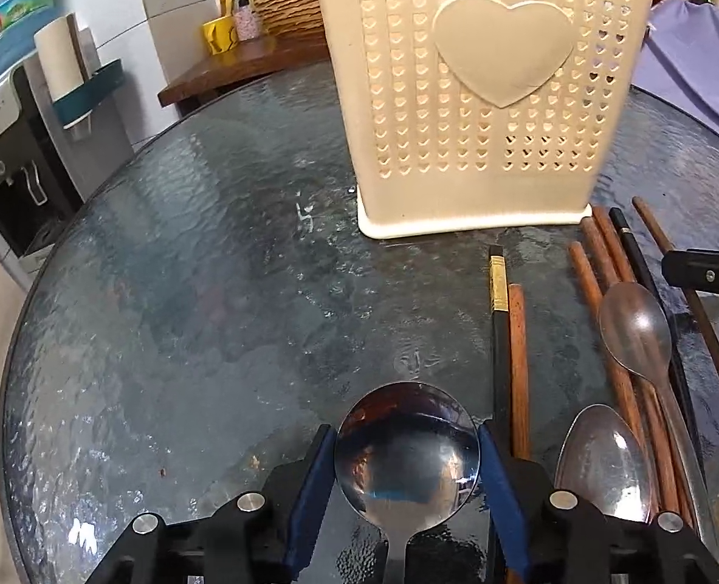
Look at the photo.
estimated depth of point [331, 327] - 16 centimeters
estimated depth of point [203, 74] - 65 centimeters
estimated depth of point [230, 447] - 13 centimeters
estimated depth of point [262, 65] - 63 centimeters
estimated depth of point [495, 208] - 18 centimeters
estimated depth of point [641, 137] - 26 centimeters
